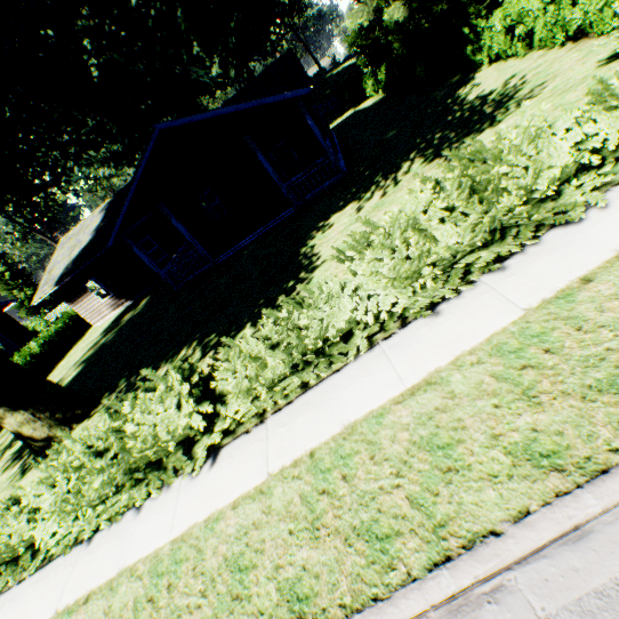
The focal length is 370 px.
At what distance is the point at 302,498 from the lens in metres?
4.44

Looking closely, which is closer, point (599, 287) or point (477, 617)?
point (477, 617)

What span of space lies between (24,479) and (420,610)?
13.0 m

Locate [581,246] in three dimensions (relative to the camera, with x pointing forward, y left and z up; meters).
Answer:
(4.61, -3.58, 0.83)

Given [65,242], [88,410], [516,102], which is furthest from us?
[65,242]

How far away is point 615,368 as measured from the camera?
3.29 meters

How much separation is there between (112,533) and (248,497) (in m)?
3.06

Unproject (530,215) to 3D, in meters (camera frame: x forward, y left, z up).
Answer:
(5.23, -3.28, 1.39)

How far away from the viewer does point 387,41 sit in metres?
23.7

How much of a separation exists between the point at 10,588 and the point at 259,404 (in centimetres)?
589

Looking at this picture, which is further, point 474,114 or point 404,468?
point 474,114

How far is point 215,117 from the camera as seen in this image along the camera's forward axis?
574 inches

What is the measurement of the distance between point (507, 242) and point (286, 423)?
167 inches

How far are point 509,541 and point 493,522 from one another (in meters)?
0.18

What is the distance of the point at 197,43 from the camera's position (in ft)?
83.3

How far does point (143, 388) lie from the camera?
6919 millimetres

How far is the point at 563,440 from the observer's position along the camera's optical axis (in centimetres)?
313

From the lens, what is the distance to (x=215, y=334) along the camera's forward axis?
10.8m

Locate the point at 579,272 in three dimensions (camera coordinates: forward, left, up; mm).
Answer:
(4329, -3327, 455)

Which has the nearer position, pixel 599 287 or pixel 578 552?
pixel 578 552

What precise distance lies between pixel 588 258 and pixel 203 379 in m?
6.13

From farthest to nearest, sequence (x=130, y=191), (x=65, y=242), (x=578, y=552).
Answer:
(x=65, y=242), (x=130, y=191), (x=578, y=552)

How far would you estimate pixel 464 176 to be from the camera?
5152 mm
